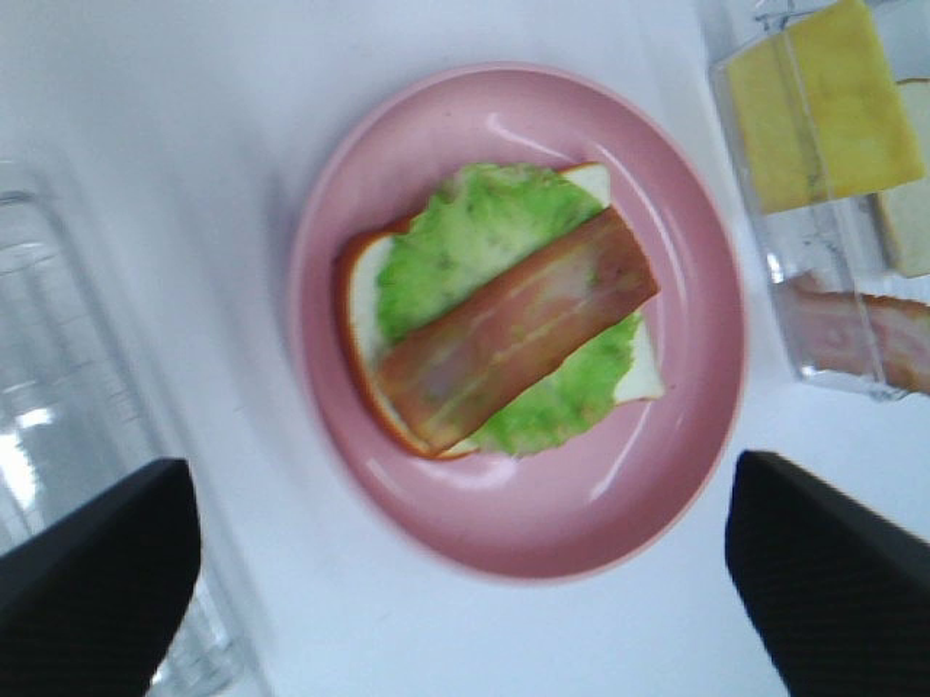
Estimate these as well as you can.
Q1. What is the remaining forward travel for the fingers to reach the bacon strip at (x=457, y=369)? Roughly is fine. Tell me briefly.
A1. Approx. 6 inches.

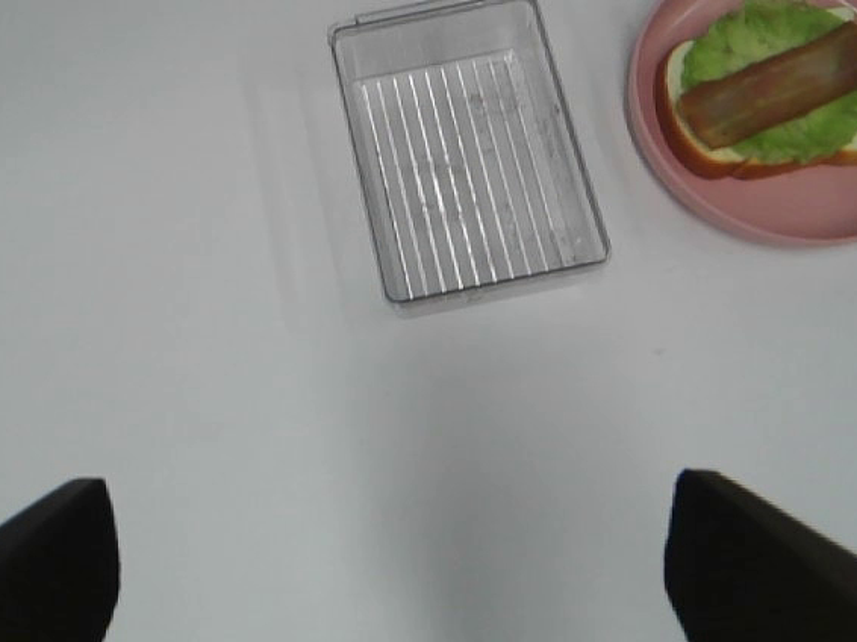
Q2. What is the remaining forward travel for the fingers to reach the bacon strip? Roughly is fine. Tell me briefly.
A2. Approx. 15 inches.

